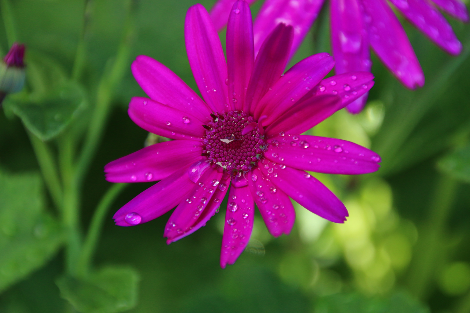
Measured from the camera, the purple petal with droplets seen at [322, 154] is 117mm away.
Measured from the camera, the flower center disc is 134mm away.
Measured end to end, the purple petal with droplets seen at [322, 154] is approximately 21mm.
